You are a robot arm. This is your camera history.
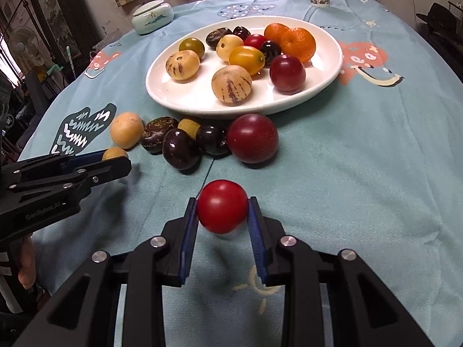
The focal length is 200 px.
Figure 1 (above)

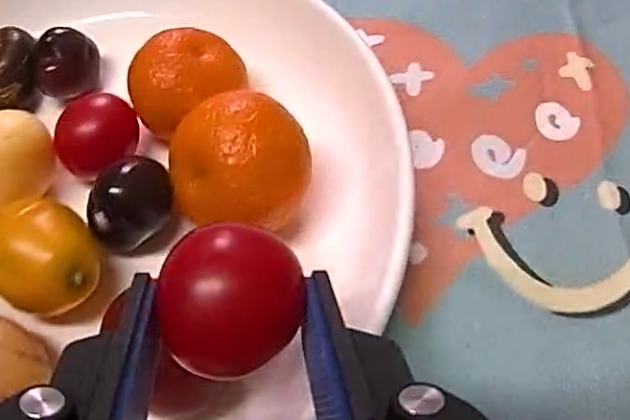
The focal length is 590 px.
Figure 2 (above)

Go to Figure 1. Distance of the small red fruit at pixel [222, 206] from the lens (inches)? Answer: approx. 4.1 inches
